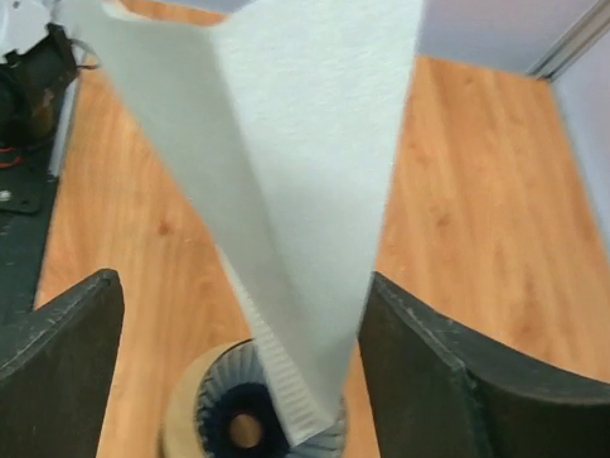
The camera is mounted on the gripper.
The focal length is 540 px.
What's the distance to the point at [148, 177] from the camera position?
Looking through the camera, the point at [148, 177] is about 0.592 meters away.
How much distance separates the camera from the point at [483, 299]?
Relative to the camera, the point at [483, 299] sits at a depth of 0.673 meters.
Which one's further back, the point at [9, 116] or the point at [373, 319]?
Measured from the camera, the farther of the point at [9, 116] and the point at [373, 319] is the point at [9, 116].
Check which of the point at [600, 41] and the point at [173, 409] is farther from the camera.
In terms of distance to the camera, between the point at [600, 41] and the point at [173, 409] the larger belongs to the point at [600, 41].
Quick sanity check: the point at [66, 275] more than 0.84 meters out from the camera? Answer yes or no.
no
